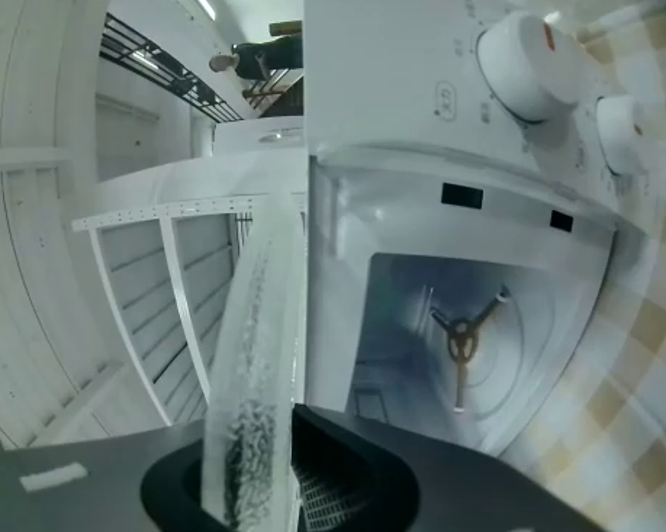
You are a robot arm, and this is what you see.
point (200, 371) observed depth: 80.4 cm.
the three-armed drive hub @ (466, 339) camera depth: 27.4 cm.
point (377, 203) distance from lens: 10.4 cm.
camera-nearest of point (437, 199) and point (167, 379): Point (437, 199).
point (393, 395) z distance from camera: 36.1 cm.
point (392, 215) depth (from camera): 10.6 cm.
the three-armed drive hub @ (466, 339) distance from point (392, 215): 25.9 cm.
camera range to point (100, 231): 61.9 cm.
